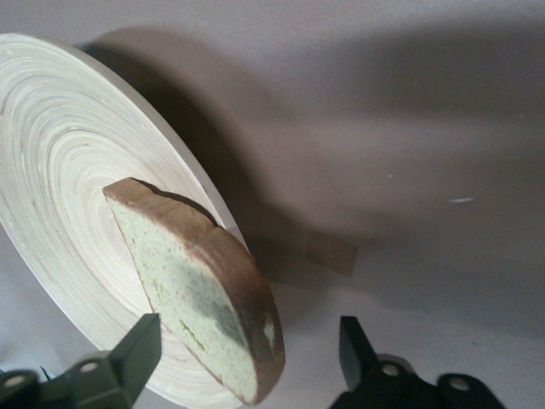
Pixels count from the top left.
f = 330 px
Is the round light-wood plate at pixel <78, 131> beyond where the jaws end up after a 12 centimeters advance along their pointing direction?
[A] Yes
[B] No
B

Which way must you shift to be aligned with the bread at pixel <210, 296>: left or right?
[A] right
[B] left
B

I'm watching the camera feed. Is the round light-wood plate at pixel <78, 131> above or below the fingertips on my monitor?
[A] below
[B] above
B

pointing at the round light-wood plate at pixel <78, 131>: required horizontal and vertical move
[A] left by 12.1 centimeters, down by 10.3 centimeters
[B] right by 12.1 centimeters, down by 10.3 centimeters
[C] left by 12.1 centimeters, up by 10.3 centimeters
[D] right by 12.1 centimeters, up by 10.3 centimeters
C

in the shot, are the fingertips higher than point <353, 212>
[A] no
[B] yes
A

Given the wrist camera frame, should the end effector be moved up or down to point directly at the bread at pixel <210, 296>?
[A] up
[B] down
A

